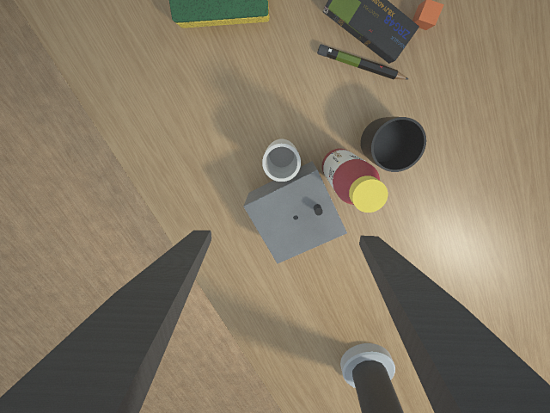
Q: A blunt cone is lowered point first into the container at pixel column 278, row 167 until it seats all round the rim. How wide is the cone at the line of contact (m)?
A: 0.04
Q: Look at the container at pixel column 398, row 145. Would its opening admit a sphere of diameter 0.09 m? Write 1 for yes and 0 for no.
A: 0
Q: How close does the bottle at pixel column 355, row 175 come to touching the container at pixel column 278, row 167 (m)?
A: 0.03
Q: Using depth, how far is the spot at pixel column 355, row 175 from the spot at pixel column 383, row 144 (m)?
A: 0.13
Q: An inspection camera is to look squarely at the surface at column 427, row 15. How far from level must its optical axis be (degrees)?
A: 90
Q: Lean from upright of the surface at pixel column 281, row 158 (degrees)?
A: 90
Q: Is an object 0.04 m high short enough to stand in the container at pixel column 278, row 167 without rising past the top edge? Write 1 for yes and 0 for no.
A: 1
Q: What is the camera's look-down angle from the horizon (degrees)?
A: 70
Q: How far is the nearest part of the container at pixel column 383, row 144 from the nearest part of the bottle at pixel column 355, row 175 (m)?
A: 0.01
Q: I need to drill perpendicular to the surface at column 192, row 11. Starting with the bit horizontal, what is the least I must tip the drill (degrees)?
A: 90
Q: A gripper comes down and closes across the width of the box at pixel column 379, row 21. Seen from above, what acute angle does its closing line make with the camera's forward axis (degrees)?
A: 33
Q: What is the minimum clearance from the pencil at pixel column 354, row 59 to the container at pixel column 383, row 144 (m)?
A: 0.04
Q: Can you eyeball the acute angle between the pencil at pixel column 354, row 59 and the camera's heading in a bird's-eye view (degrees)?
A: 77
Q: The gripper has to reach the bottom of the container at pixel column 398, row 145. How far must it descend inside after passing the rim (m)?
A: 0.04
